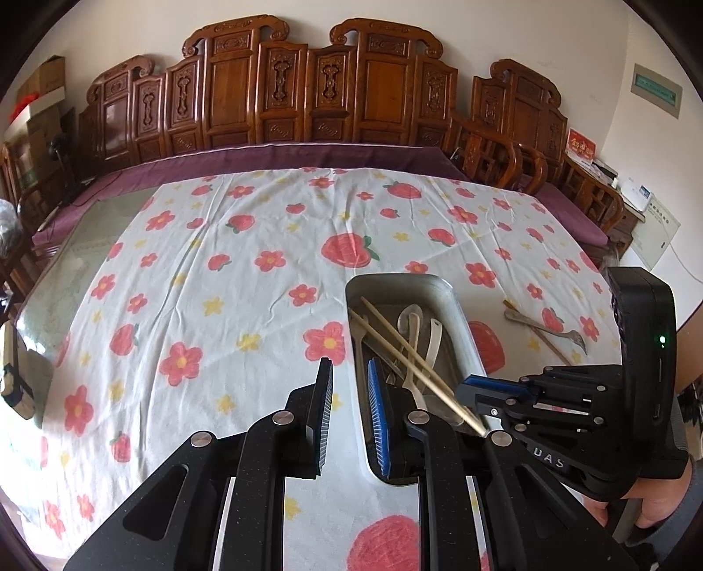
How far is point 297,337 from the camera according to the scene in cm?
29.3

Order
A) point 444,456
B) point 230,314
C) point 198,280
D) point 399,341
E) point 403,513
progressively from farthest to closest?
point 198,280, point 230,314, point 399,341, point 403,513, point 444,456

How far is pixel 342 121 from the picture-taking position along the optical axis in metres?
1.021

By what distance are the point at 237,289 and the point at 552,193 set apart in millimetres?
1483

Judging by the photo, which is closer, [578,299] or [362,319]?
[362,319]

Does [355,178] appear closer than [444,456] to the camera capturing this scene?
No

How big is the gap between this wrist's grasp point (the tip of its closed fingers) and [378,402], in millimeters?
39

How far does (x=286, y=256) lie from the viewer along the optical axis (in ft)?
1.233

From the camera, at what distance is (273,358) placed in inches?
10.76

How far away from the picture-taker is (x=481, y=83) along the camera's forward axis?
2.971 ft

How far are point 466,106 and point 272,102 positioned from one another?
0.939 metres

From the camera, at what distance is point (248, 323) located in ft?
0.979

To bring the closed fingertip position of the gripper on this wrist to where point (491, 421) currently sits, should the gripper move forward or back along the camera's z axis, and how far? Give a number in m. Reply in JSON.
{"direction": "forward", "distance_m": 0.060}

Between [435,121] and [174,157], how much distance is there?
4.112 feet

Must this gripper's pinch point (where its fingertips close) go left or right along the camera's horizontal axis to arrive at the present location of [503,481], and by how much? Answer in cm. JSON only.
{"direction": "right", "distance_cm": 4.0}

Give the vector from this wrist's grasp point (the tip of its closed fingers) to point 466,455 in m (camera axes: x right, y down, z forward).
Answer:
(0.036, 0.014, -0.062)

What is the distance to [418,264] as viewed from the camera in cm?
38.9

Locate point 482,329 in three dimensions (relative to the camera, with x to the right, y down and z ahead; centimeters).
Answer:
(17.1, 3.9, 32.2)

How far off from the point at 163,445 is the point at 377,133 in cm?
129.4

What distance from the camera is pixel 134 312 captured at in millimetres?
286

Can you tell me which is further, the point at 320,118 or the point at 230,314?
the point at 320,118

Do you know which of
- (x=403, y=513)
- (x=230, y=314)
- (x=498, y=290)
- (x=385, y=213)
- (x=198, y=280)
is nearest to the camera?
(x=403, y=513)

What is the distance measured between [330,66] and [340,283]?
1.120m

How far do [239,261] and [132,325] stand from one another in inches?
7.17

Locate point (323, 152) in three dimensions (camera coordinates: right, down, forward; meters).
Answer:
(-0.109, -0.576, 0.947)

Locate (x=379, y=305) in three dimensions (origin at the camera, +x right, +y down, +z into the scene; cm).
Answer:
(3.4, 0.7, 32.5)

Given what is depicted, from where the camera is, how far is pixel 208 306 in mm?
307
